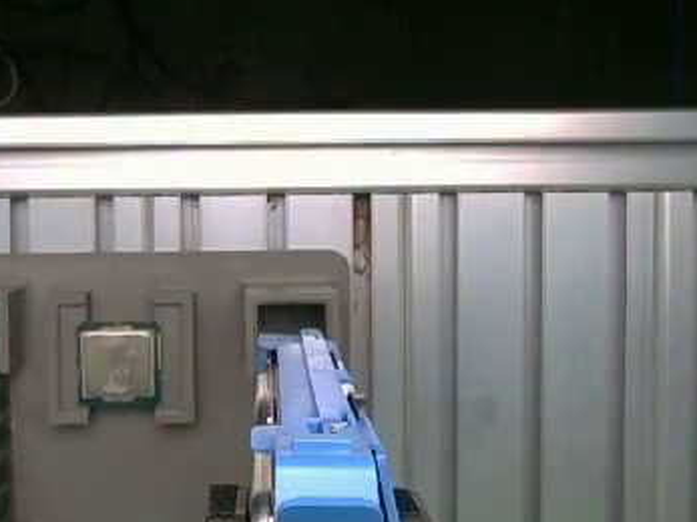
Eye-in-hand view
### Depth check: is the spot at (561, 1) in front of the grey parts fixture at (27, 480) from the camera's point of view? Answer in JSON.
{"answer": false}

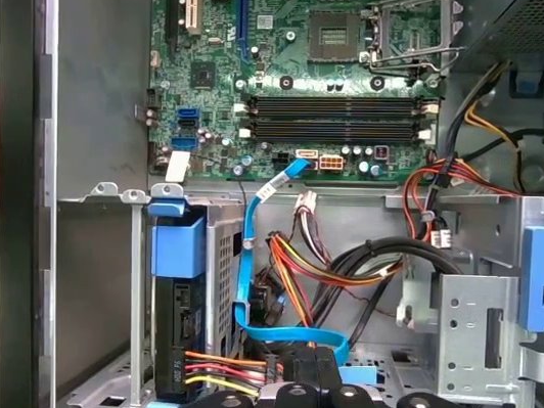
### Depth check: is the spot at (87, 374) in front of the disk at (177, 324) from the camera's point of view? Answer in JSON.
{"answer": false}

